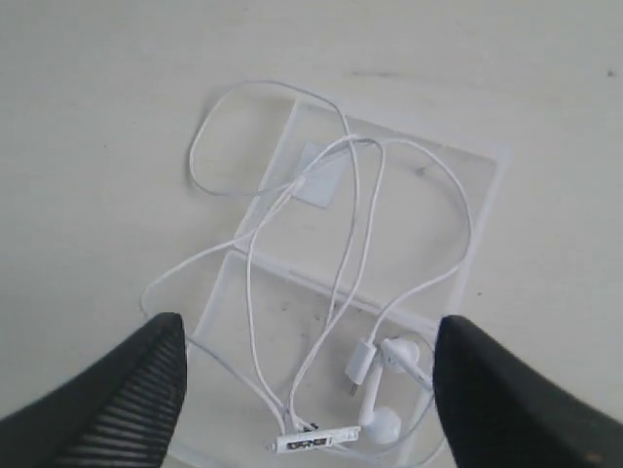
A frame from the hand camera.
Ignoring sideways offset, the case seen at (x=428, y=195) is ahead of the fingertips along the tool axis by 13 cm.
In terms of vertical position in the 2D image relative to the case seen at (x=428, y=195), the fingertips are further down.
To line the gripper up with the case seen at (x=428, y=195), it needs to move 6 cm to the right.
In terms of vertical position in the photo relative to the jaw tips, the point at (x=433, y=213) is further up.
